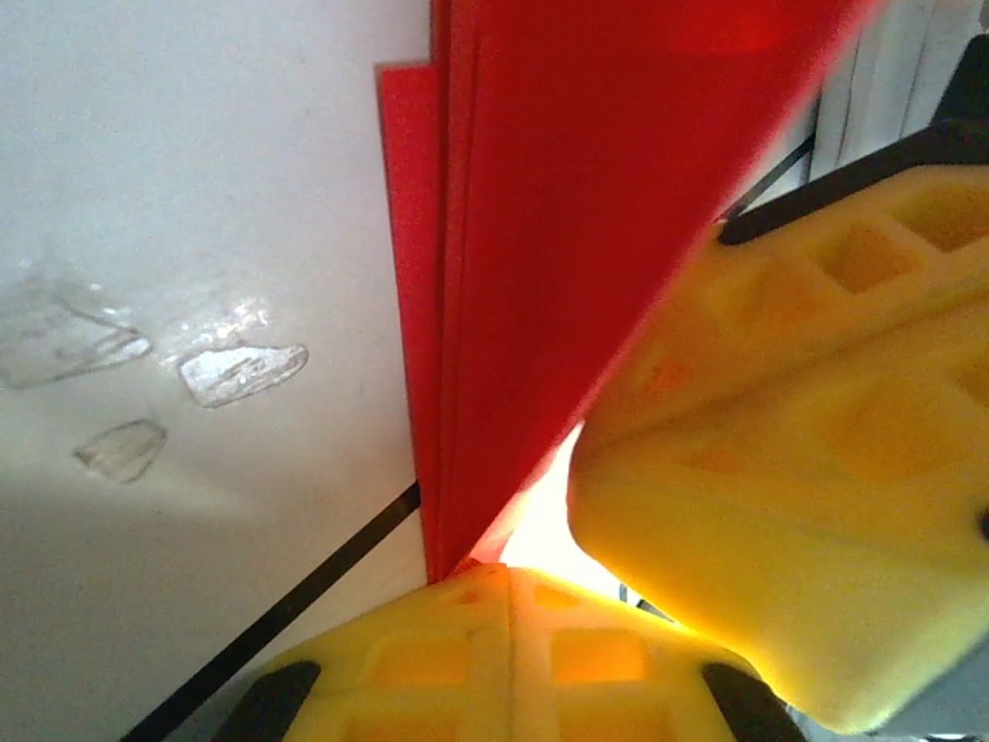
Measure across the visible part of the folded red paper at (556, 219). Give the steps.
Actual size ≈ 3.0 cm
Endpoints: (379, 91), (659, 293)
Apparent size = √((659 − 379)² + (293 − 91)²) = 345 px
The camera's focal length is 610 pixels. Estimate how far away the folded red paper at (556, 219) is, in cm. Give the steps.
Depth = focal length × actual size ÷ apparent size = 610 × 3.0 ÷ 345 = 5.3 cm
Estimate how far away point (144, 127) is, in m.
0.039
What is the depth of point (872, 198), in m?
0.074
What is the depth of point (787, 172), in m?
0.146
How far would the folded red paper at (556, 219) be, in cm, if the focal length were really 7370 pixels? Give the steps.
Depth = focal length × actual size ÷ apparent size = 7370 × 3.0 ÷ 345 = 64.1 cm
